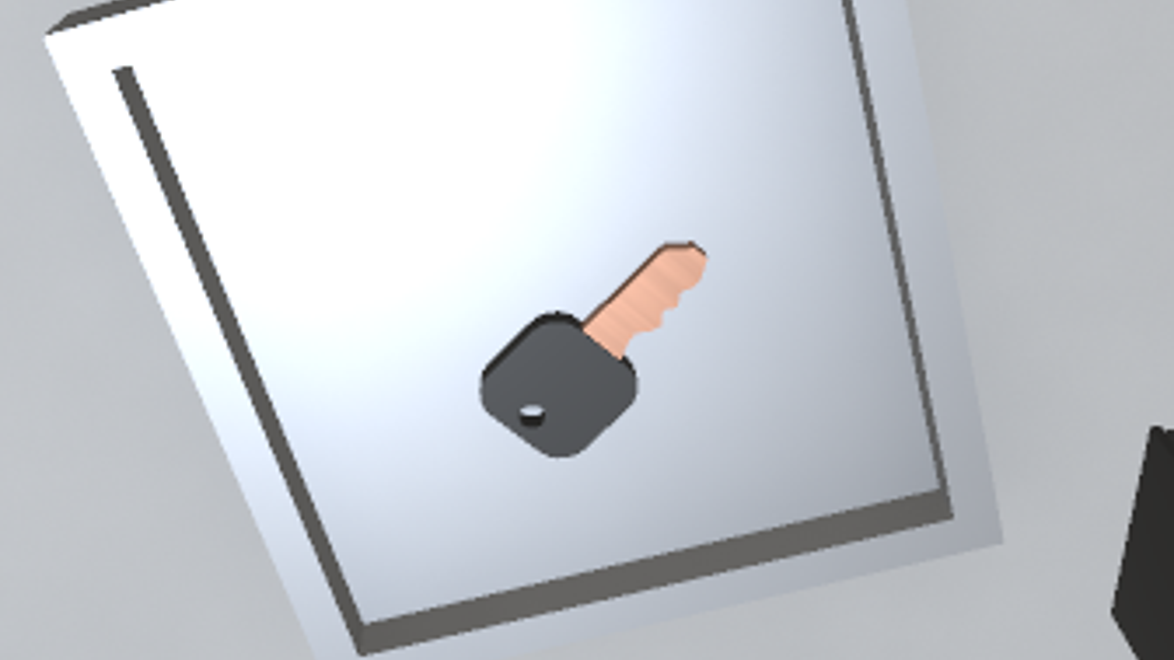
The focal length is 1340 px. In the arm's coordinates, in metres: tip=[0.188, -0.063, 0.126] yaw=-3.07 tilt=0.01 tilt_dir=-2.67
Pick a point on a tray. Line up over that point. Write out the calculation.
Tray: at (529, 176)
Going straight down, the gripper lands at: (513, 61)
Offset right in the image ≈ 0.003 m
Offset up in the image ≈ -0.017 m
Image right, in the arm's axes = (cos(yaw), sin(yaw)) = (cos(-3.07), sin(-3.07)) = (-0.997, -0.072)
Image up, in the arm's axes = (-sin(yaw), cos(yaw)) = (0.072, -0.997)
Move = offset right × image right + offset up × image up = 0.003 × (-0.997, -0.072) + (-0.017) × (0.072, -0.997) = (-0.004, 0.017) m
New position = tip + move = (0.188, -0.063) + (-0.004, 0.017) = (0.184, -0.046) m
Distance to move = √((-0.004)² + 0.017²) = 0.017 m
Lined up to begin with (within 0.02 m)? 0.017 < 0.02, so yes
